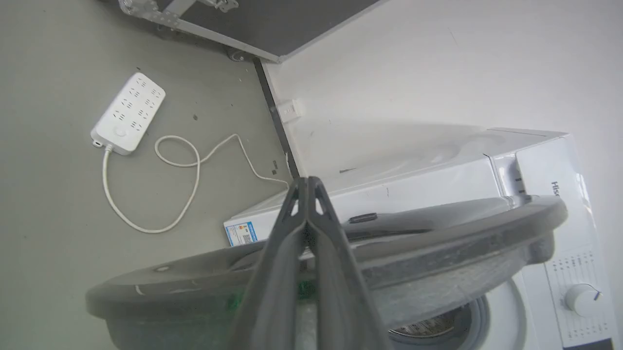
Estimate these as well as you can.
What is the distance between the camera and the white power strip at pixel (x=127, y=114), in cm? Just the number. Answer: 59.7
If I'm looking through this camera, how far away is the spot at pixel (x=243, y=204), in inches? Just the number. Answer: 34.7
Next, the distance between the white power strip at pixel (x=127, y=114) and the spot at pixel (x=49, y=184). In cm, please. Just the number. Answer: 23.3
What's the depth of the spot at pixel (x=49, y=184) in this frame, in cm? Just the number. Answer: 44.8
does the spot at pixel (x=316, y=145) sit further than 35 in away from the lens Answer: Yep.
